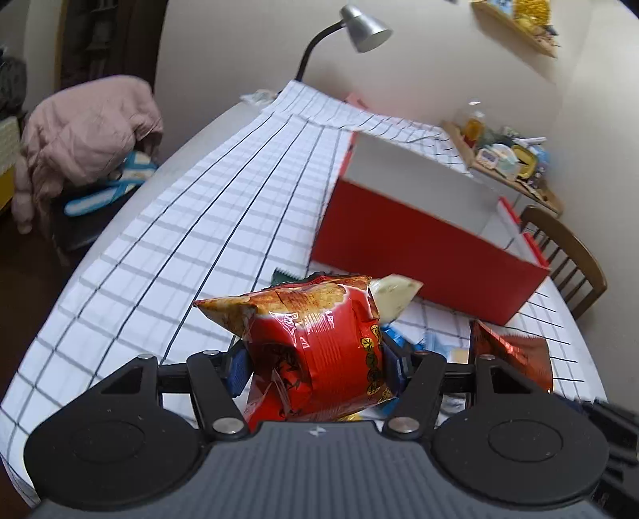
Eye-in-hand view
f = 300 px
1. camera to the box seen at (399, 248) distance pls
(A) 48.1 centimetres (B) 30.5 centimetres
B
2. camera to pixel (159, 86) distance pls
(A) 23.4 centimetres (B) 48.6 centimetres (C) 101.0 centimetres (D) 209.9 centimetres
C
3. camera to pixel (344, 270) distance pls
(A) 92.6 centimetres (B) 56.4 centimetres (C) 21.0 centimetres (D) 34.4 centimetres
D
